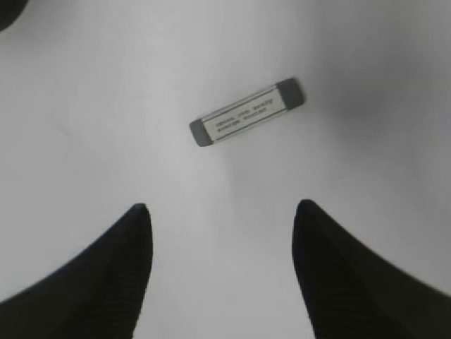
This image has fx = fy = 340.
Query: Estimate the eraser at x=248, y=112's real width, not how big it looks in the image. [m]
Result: 0.015 m
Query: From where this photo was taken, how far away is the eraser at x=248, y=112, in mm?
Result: 180 mm
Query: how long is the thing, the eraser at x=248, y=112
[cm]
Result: 6.3 cm
